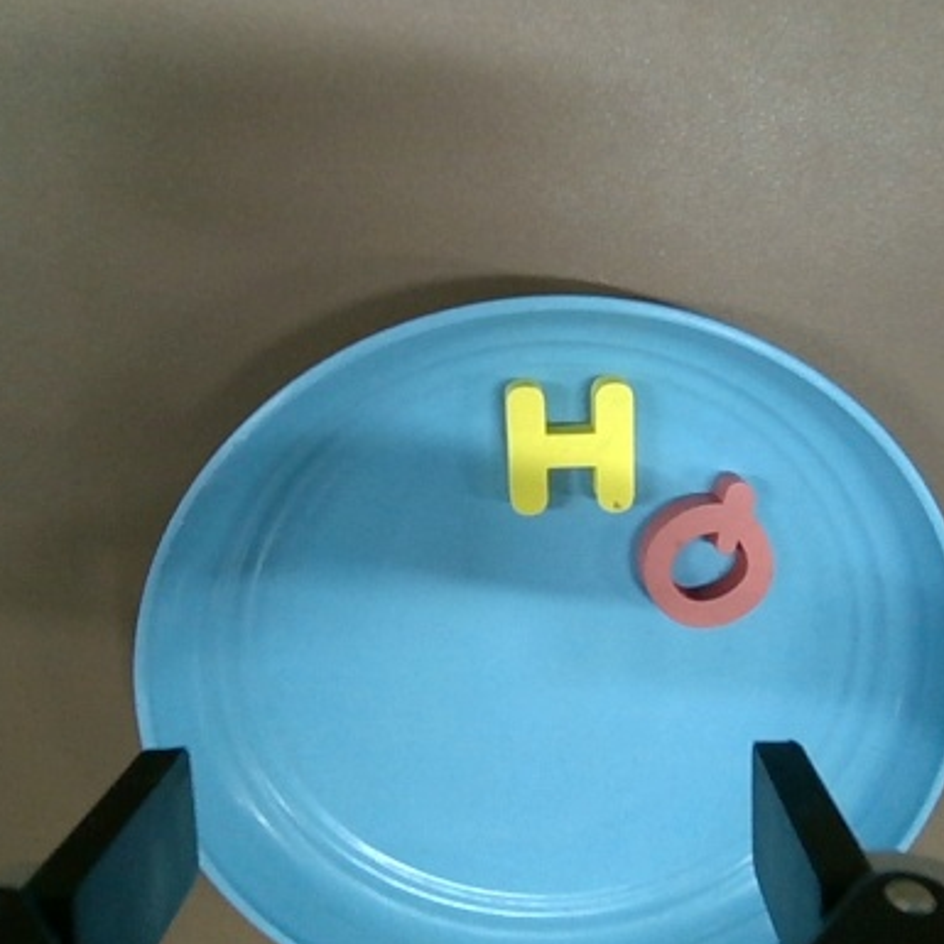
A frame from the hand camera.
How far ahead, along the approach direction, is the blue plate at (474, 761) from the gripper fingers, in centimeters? 8.1 centimeters
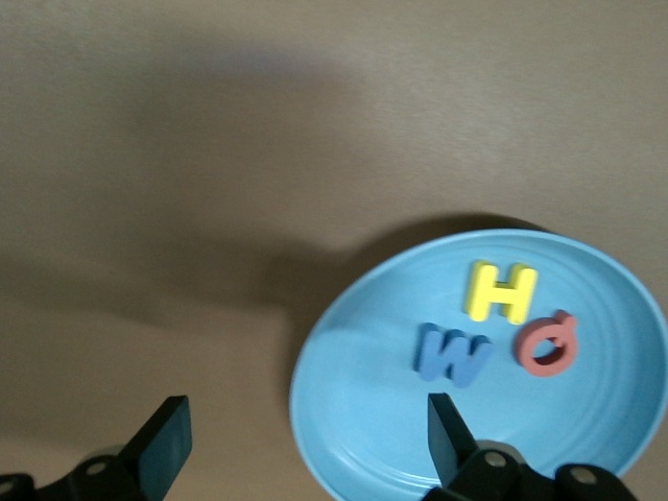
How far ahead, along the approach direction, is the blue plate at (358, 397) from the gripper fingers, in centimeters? 6.2 centimeters
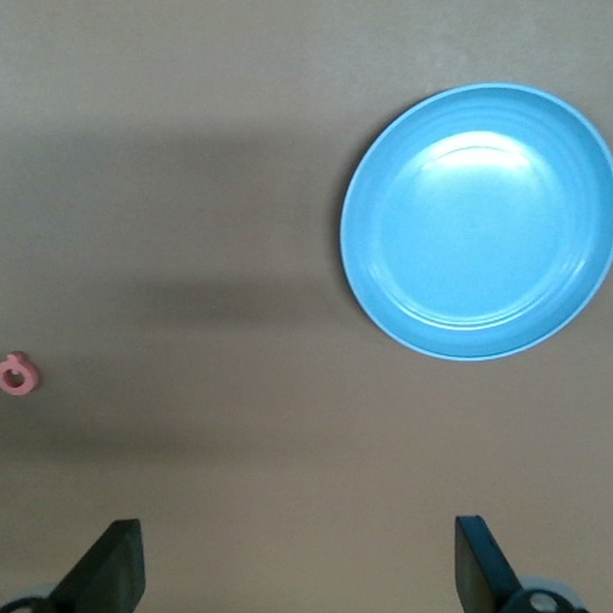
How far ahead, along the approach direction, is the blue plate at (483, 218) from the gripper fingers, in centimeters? 24.0 centimeters
